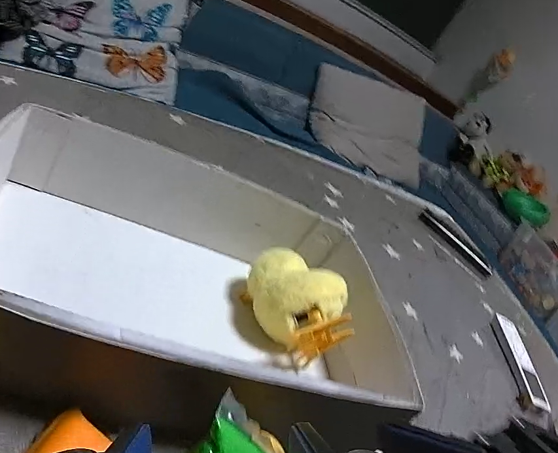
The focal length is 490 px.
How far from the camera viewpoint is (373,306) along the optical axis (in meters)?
0.348

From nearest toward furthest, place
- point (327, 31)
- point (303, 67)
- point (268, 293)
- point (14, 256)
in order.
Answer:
point (14, 256)
point (268, 293)
point (303, 67)
point (327, 31)

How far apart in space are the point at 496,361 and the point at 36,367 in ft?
1.750

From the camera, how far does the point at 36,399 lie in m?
0.206

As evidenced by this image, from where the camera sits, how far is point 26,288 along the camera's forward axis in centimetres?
26.3

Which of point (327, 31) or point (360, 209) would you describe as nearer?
point (360, 209)

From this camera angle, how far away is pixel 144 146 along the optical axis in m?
0.341

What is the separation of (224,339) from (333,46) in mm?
2364

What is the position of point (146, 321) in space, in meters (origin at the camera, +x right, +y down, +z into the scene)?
(-0.084, 0.060, 0.297)

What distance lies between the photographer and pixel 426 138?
2.475m

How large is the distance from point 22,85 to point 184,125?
8.19 inches

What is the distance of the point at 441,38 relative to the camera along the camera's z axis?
9.984 ft

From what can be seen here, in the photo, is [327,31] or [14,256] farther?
[327,31]

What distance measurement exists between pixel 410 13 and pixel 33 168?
309.1cm

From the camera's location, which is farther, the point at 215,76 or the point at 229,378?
the point at 215,76

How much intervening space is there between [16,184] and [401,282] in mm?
428

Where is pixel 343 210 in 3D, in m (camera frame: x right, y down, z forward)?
(0.085, -0.023, 0.648)

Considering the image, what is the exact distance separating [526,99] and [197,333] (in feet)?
8.890

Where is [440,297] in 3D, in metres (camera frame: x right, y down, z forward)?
(0.208, 0.085, 0.597)

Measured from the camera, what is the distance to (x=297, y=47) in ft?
6.631

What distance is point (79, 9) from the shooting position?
1368 mm

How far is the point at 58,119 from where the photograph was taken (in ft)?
1.026

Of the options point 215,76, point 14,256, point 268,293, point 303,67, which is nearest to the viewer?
point 14,256
